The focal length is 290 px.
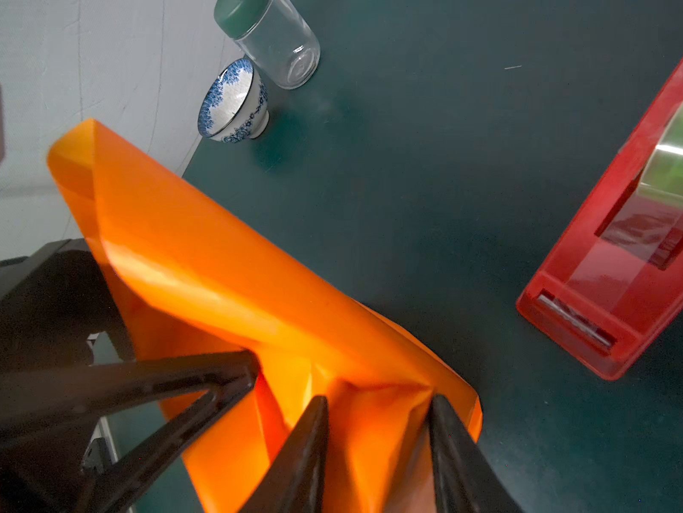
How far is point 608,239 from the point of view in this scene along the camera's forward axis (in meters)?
0.117

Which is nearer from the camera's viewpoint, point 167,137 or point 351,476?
point 351,476

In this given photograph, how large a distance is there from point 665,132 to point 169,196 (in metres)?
0.186

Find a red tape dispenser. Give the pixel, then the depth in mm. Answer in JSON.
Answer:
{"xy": [646, 248], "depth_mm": 107}

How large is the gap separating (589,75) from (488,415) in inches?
9.49

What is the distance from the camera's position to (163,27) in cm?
52.0

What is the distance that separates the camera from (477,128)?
235mm

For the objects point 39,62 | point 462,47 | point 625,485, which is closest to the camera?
point 625,485

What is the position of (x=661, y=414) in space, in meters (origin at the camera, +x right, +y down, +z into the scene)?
(0.164, 0.077, 0.130)

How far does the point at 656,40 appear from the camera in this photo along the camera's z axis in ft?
0.557

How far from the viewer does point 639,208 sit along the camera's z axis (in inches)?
4.41

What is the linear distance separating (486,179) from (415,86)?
136mm

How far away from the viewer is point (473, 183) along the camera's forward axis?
224mm

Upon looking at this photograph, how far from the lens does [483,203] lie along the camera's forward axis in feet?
0.706

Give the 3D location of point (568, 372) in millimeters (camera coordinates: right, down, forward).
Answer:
(135, 65, 157)

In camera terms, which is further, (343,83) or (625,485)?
(343,83)

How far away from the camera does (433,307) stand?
0.715 ft

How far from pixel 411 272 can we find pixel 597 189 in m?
0.135
